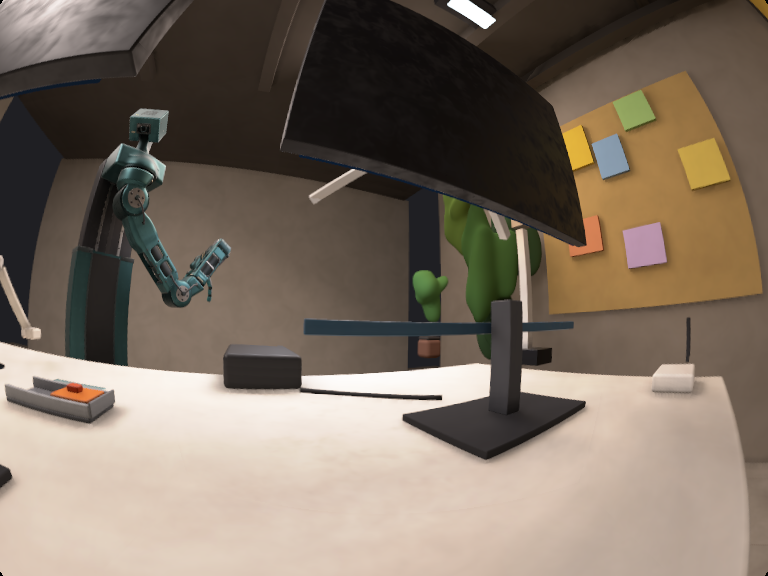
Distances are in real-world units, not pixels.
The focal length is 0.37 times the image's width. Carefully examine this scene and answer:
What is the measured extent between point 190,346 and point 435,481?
413.5cm

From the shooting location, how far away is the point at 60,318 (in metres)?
2.235

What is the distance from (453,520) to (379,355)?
15.009ft

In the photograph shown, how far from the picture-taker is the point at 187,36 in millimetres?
1375

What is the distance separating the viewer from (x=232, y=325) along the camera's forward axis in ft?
11.866

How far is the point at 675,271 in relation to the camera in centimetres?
107.1

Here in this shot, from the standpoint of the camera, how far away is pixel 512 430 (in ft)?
1.052

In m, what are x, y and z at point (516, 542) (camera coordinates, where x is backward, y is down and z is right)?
(-0.126, 0.172, 0.090)

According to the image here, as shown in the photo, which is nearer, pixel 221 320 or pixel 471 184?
pixel 471 184

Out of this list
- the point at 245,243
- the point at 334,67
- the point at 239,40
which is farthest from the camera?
the point at 245,243

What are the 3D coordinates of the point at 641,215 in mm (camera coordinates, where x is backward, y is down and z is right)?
(-1275, -463, 1644)

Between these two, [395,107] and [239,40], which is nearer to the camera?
[395,107]

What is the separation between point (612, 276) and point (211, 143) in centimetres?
457.7

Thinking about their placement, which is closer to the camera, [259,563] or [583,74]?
[259,563]

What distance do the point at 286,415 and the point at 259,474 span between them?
201 millimetres

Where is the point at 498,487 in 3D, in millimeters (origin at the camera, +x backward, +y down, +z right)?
(-205, 183, 105)

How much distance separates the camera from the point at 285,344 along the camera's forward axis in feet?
12.961

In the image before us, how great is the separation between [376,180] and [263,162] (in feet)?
5.959

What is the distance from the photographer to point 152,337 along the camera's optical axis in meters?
3.023

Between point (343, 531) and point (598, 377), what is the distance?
30.32 inches

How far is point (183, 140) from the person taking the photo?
2.874 metres

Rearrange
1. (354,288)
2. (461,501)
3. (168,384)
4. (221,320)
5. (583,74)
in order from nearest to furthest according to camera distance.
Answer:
(461,501), (168,384), (583,74), (221,320), (354,288)

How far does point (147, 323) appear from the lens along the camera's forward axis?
3007 millimetres
